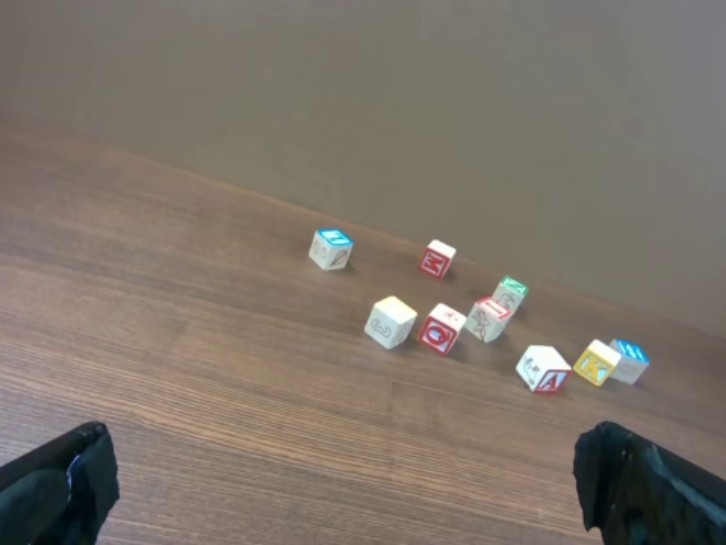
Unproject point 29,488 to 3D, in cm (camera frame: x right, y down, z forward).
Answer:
(-4.9, 3.2, 7.1)

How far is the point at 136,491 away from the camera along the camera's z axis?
0.812 feet

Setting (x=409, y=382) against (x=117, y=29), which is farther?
(x=117, y=29)

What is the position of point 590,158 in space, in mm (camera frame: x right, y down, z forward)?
(272, -137, 589)

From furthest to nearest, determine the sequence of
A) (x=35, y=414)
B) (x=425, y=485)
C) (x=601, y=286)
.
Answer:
1. (x=601, y=286)
2. (x=425, y=485)
3. (x=35, y=414)

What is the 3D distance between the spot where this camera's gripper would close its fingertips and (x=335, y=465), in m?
0.223

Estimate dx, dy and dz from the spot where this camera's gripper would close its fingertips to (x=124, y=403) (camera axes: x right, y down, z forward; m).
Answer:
(-0.140, 0.044, 0.194)

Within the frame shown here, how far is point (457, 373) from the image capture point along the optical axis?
42.7 centimetres

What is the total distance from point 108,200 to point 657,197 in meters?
0.632

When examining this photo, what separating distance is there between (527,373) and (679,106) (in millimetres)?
369

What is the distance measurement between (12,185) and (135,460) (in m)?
0.334

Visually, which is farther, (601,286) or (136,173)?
(601,286)

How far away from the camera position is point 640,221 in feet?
2.052

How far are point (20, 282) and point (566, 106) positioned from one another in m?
0.560

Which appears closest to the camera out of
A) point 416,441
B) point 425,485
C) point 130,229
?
point 425,485

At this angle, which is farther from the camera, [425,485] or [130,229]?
[130,229]

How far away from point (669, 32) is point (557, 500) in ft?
1.612

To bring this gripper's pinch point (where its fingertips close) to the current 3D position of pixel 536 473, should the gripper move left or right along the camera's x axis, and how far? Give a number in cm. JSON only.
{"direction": "right", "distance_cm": 12.6}

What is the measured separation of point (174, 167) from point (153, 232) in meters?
0.173

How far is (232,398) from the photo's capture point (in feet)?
1.048

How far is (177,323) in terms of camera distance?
36.4 cm

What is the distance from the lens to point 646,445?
82 millimetres

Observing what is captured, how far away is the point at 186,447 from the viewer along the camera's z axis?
0.912ft

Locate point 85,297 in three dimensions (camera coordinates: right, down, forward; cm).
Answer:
(-20.3, 1.8, 35.5)

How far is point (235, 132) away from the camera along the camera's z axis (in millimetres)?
584

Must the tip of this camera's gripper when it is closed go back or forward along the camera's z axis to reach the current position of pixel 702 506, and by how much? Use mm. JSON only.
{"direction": "back", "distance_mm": 28}

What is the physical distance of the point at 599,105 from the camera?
0.560 m
